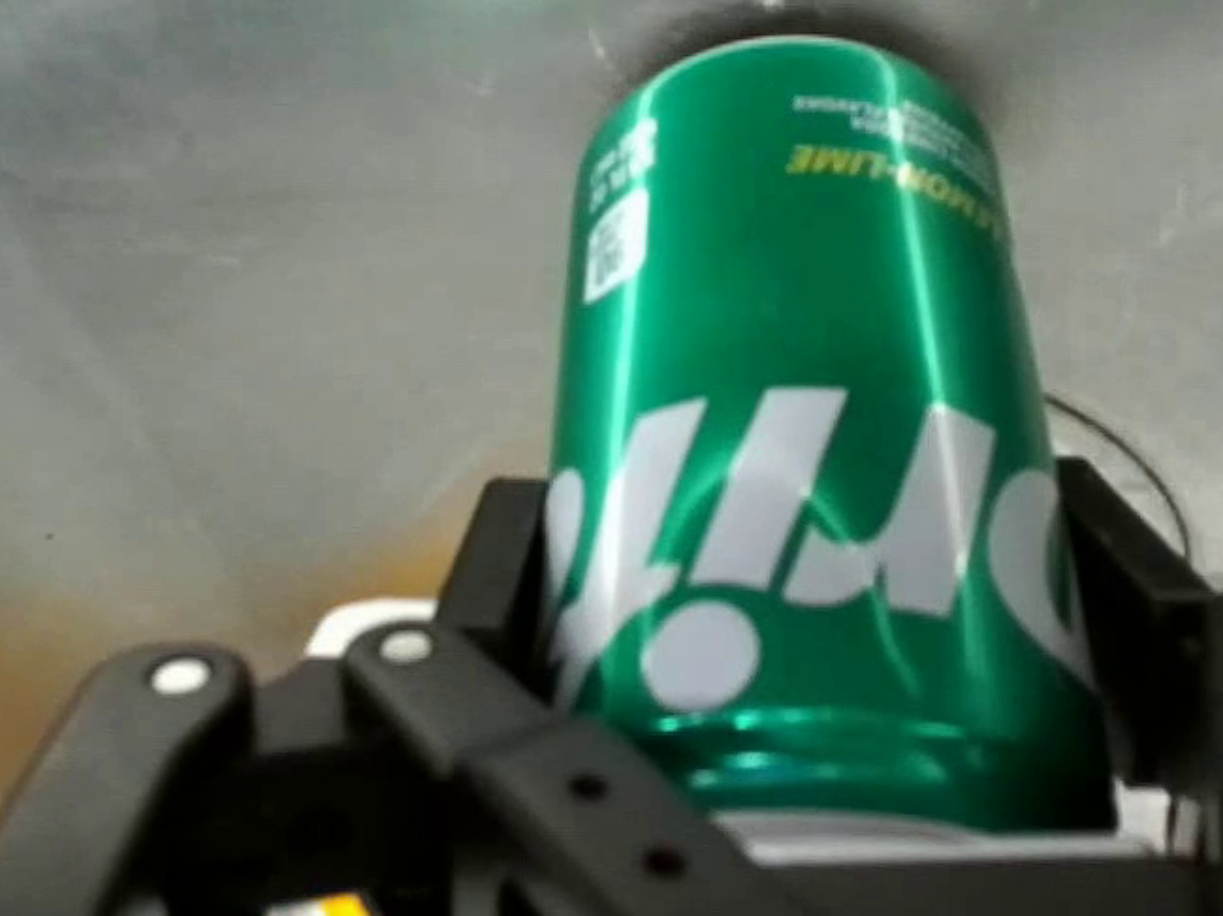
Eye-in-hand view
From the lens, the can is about 13.2 centimetres away.
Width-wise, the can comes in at 4.9 centimetres.
